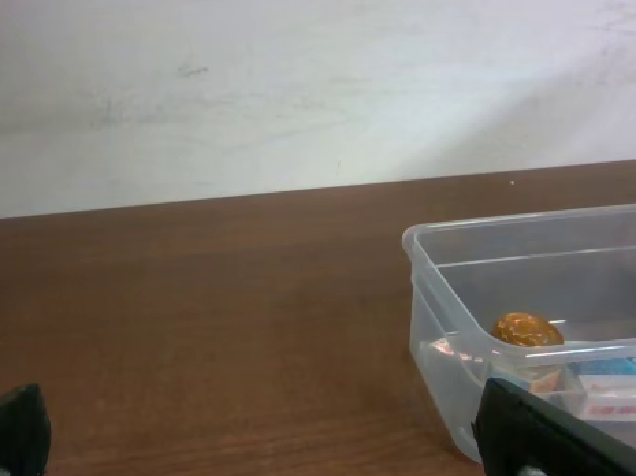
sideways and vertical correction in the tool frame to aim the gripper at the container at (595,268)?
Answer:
Right by 24.8 cm; down by 8.8 cm
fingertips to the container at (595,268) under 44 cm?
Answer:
Yes
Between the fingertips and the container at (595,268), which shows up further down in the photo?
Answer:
The fingertips
